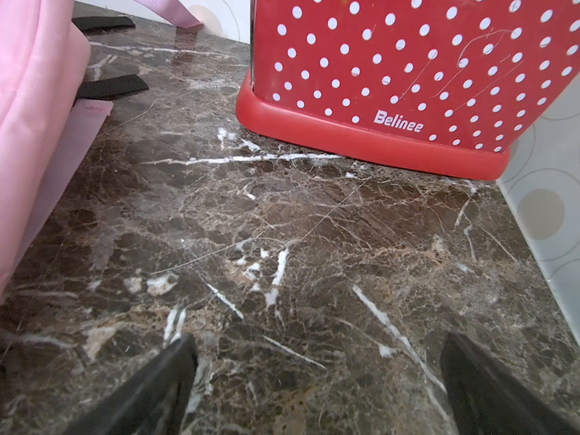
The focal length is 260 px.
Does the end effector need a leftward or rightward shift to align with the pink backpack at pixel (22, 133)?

left

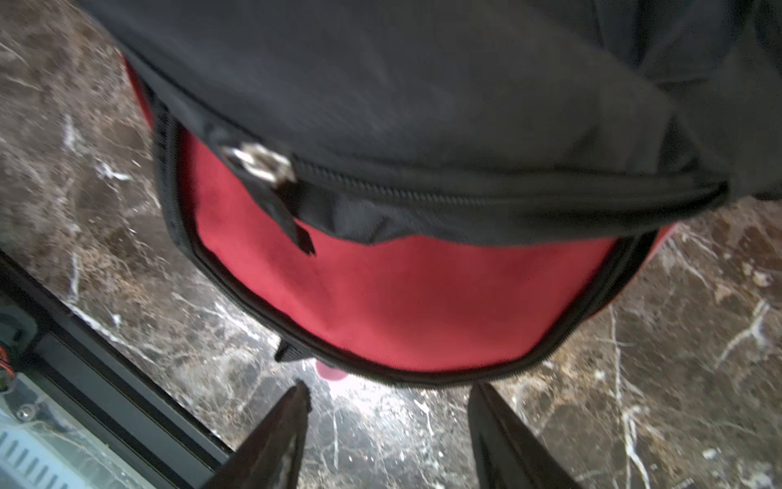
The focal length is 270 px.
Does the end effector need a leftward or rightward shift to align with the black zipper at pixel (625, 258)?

right

